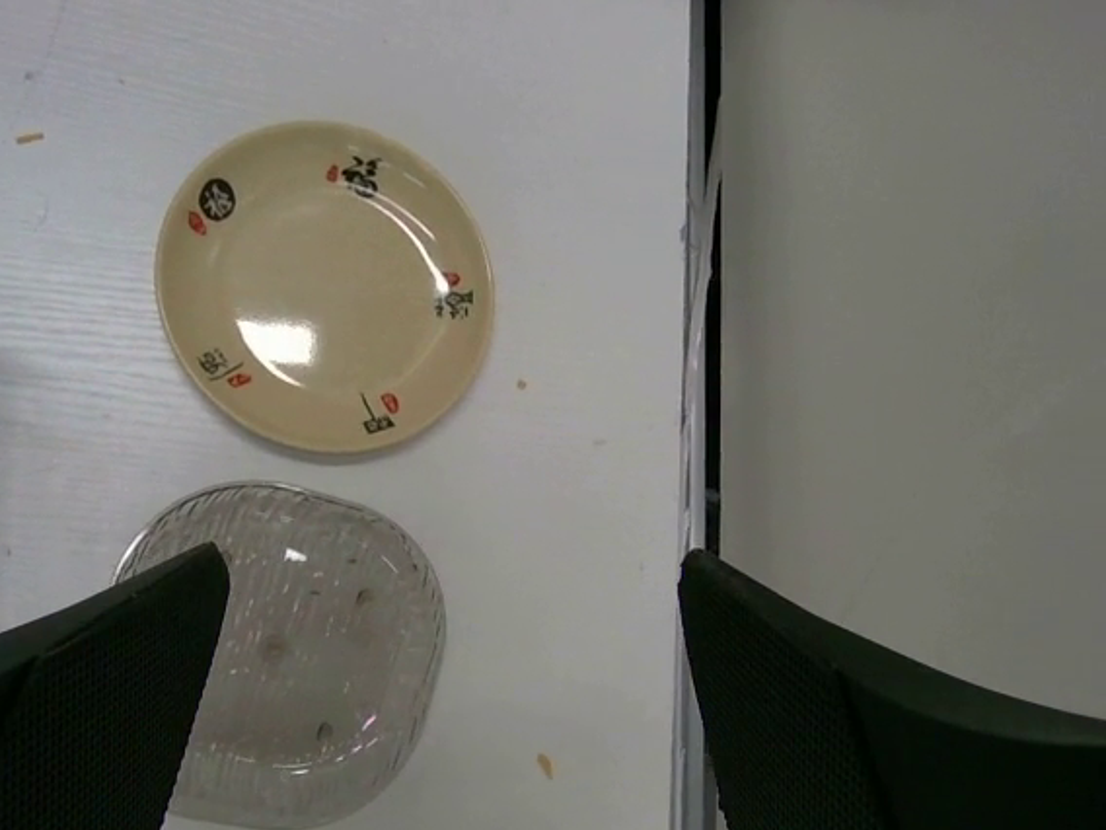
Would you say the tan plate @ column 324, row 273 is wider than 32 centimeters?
no
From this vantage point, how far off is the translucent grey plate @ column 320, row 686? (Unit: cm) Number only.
35.2
